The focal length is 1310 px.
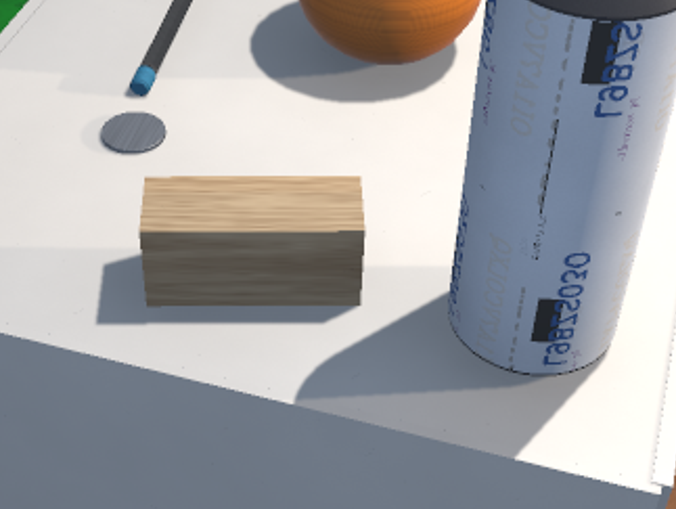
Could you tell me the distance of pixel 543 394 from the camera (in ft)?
1.309

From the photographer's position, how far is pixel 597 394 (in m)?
0.400

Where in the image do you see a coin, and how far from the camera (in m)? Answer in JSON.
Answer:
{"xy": [132, 133], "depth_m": 0.485}

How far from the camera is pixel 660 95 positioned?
337 mm

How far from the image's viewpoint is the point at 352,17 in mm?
488

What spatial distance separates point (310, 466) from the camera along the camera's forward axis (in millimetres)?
410

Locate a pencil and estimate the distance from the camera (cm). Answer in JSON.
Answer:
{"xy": [168, 30], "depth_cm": 52.6}

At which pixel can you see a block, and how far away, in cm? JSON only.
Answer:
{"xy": [252, 239], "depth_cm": 40.4}

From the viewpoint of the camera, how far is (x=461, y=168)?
47.9 centimetres
